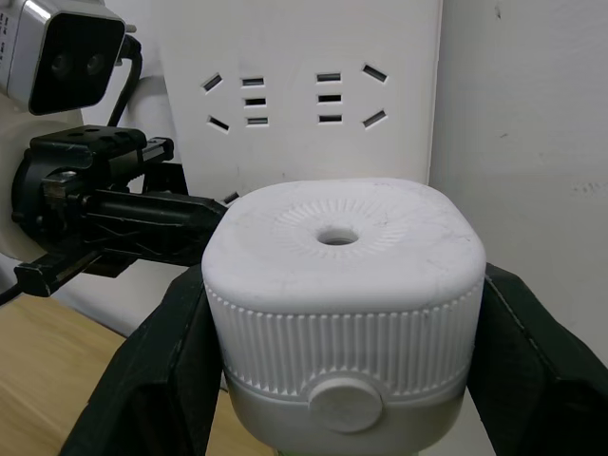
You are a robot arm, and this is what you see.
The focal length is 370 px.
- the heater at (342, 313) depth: 2.4 inches
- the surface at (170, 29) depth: 4.3 inches
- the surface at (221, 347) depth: 3.0 inches
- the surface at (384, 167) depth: 4.6 inches
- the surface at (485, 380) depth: 3.0 inches
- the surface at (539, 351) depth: 2.4 inches
